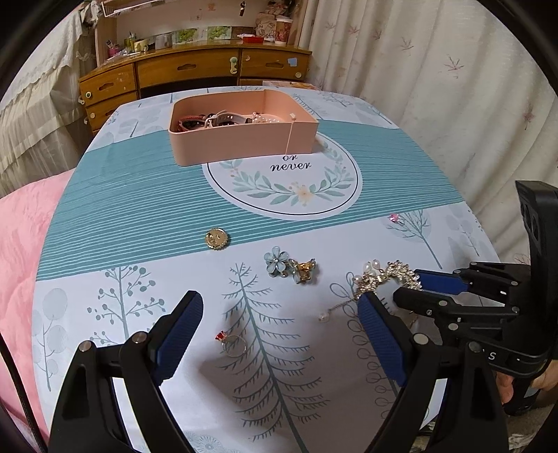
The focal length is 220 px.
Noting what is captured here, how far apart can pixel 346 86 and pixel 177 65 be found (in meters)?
0.75

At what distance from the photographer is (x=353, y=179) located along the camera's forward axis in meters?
0.25

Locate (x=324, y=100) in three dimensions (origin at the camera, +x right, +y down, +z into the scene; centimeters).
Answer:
(11.1, -31.9, 42.3)

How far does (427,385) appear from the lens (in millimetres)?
43

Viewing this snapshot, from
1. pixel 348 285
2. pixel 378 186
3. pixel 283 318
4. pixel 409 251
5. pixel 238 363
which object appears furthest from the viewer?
pixel 378 186

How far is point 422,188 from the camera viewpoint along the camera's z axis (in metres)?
0.28

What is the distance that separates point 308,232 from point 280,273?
5.0 cm

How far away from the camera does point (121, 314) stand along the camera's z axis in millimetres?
128

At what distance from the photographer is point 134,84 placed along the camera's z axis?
645 millimetres

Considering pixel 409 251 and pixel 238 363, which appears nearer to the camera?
pixel 238 363

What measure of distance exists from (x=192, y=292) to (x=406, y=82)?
2.351 feet

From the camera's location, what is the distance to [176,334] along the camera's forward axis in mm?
79

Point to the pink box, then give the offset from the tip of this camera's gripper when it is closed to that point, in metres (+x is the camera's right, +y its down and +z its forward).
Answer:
[241, 143], offset (-0.042, -0.142, 0.098)

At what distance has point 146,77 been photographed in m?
0.65

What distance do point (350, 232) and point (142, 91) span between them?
3.682 ft

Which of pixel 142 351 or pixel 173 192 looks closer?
pixel 142 351

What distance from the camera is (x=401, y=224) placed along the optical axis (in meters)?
0.22

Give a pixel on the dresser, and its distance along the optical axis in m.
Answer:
(195, 68), 0.703 m

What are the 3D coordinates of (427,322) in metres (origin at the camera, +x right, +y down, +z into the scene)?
(0.144, 0.083, 0.158)
